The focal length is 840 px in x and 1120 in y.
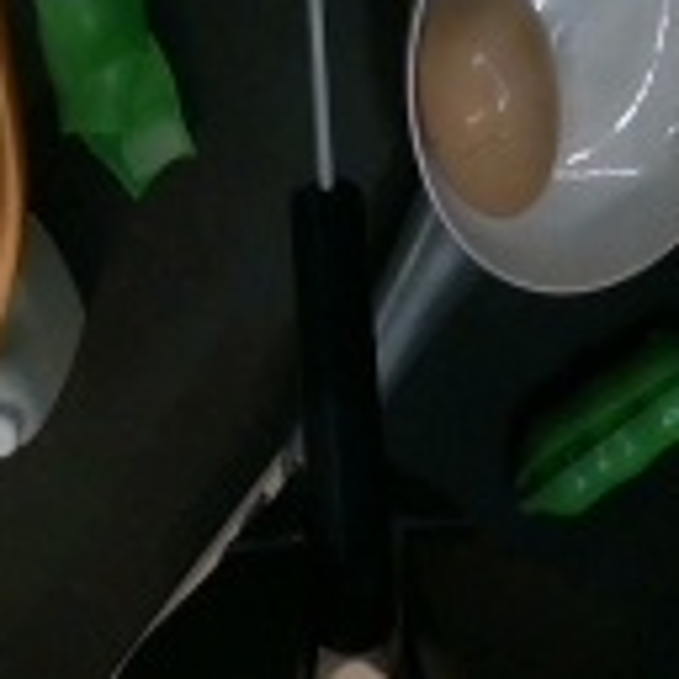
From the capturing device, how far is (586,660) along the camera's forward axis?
83 mm

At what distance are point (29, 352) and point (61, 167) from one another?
54mm

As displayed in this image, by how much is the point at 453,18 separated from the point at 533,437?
0.132 m

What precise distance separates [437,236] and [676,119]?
0.083m

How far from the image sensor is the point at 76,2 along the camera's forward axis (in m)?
0.241

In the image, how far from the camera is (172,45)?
27.1 cm

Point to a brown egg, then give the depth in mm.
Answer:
(490,103), 252 mm

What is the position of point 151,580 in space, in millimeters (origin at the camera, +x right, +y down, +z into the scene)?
(-79, 76, 341)

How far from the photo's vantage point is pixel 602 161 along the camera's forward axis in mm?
288

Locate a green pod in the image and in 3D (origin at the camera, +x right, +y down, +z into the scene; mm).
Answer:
(617,427), at (104, 25, 316)

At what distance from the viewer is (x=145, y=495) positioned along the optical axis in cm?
32.7

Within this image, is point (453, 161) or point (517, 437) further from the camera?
point (517, 437)

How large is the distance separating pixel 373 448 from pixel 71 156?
19.6cm

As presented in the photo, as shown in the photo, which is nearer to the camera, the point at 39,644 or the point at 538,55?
the point at 538,55

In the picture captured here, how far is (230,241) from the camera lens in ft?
0.970

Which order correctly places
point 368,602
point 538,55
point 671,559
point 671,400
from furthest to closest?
point 671,559 → point 671,400 → point 538,55 → point 368,602

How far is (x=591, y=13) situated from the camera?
271 mm

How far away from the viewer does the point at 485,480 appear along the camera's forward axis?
0.343m

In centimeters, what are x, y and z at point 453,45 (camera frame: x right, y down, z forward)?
(3.3, -6.4, 25.0)
